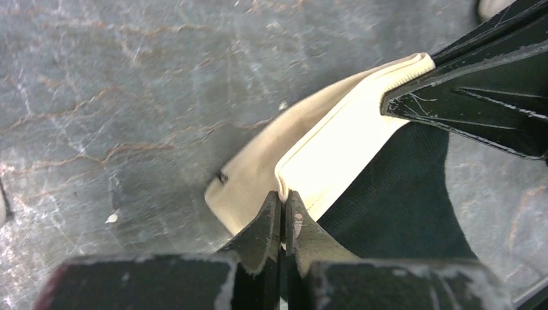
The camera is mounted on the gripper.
**Question:** Find the distance between point <396, 168> and the camera.
a) 22.3 cm
b) 48.1 cm
**Answer:** a)

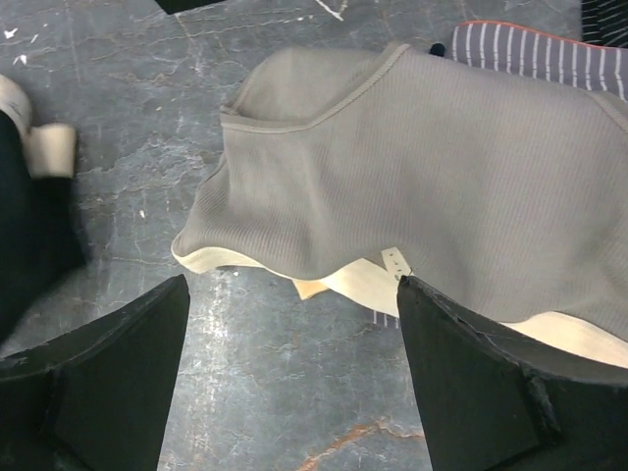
**Question:** Find the distance between point <234, 111> and the camera.
a) 26.2 cm
b) 16.0 cm
**Answer:** a)

